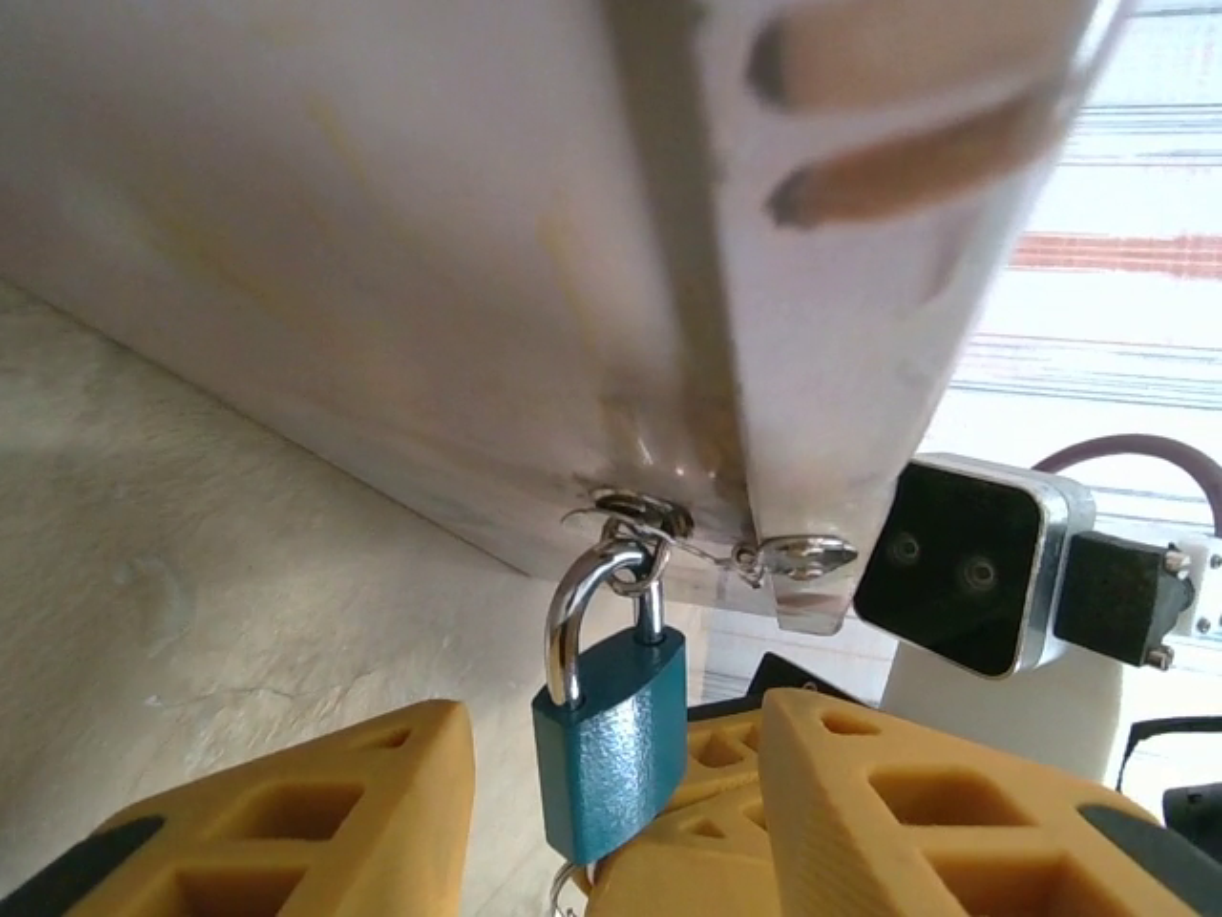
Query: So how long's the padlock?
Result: Roughly 1.5 in
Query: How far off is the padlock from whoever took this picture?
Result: Roughly 3.7 in
